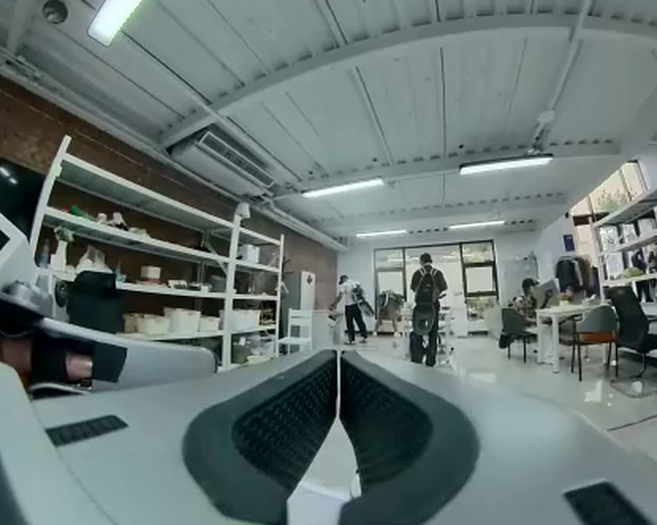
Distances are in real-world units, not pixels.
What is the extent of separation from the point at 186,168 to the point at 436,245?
531.8 centimetres

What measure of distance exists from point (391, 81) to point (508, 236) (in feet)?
15.87

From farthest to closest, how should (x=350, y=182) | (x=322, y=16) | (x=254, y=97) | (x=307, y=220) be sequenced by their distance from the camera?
(x=307, y=220) → (x=350, y=182) → (x=254, y=97) → (x=322, y=16)

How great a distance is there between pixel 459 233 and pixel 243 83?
17.445ft

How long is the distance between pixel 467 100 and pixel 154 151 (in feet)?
11.65

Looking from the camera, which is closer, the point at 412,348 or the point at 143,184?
the point at 143,184

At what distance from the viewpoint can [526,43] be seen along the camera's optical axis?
1.08 m

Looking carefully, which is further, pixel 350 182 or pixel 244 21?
pixel 350 182

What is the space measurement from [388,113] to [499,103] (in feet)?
3.93

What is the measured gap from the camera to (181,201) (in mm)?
2822

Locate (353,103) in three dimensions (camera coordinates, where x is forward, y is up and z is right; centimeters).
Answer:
(210.2, 161.6, 24.9)

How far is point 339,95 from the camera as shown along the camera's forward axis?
6.607 ft

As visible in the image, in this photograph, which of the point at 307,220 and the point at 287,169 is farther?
the point at 307,220

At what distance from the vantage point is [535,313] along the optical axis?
9.380 feet

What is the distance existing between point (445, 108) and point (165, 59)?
2788 millimetres

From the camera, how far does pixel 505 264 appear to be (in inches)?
186.66

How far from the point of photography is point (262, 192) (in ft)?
11.66

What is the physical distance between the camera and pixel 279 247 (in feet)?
13.39

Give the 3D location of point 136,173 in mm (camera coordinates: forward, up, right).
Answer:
(2247, 978, -2251)

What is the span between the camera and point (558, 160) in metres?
2.42

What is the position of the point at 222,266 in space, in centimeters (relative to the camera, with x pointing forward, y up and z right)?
(292.9, -6.8, -135.1)

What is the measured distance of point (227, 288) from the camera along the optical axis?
2772 millimetres

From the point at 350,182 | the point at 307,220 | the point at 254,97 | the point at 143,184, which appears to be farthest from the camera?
the point at 307,220
